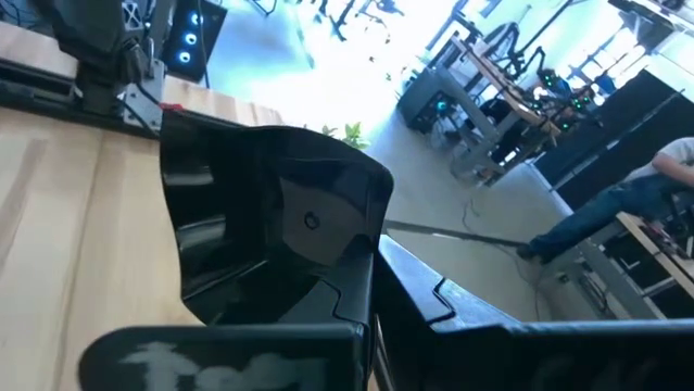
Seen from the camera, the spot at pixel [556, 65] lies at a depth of 3.859 meters.
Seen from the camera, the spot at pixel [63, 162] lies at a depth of 0.432 meters.
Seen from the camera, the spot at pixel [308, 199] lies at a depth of 0.137 meters.
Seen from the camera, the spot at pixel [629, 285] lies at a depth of 2.448 meters.
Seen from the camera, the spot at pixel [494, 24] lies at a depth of 3.847 meters.
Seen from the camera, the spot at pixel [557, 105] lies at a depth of 3.334 meters.
